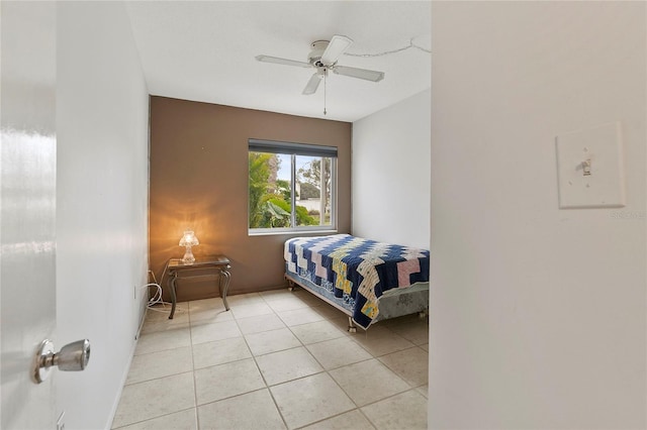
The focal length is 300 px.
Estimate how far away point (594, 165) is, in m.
0.511
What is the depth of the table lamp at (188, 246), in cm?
348.0
